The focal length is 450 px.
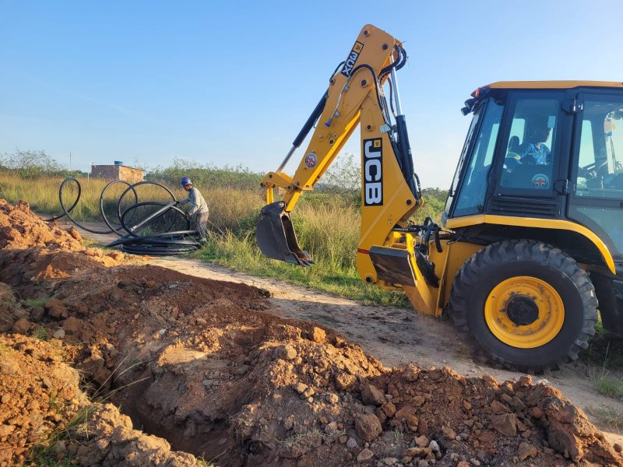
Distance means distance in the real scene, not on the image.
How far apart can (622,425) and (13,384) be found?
170 inches

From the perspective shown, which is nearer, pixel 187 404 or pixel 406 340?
pixel 187 404

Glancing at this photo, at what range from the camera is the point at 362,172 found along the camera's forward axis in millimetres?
5164

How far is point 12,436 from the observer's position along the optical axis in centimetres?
272

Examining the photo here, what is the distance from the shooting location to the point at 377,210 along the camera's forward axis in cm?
504

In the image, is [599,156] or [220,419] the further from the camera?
[599,156]

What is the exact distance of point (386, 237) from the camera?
497cm

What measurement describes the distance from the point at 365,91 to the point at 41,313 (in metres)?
4.11

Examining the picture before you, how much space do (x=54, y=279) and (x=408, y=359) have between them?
4471mm

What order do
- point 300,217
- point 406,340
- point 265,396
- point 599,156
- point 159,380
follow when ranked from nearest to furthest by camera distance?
point 265,396 → point 159,380 → point 599,156 → point 406,340 → point 300,217

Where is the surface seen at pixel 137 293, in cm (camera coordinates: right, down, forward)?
(-200, 68, 520)

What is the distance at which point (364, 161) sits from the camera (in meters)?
5.16

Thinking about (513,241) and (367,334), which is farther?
(367,334)

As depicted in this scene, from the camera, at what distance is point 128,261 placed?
27.1ft

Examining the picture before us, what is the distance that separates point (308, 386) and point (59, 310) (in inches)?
110

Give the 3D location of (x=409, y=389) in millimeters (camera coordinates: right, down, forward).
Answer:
(636, 1016, 2947)

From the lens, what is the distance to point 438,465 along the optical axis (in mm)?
2373

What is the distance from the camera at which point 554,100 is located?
4402 mm

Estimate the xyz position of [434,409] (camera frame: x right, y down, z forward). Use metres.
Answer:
(0.75, 1.08, 2.77)

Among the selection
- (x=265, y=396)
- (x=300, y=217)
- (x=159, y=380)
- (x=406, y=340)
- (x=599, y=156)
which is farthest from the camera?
(x=300, y=217)

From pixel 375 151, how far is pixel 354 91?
0.78 meters

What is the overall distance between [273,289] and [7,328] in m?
3.79

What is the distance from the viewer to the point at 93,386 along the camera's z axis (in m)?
3.70
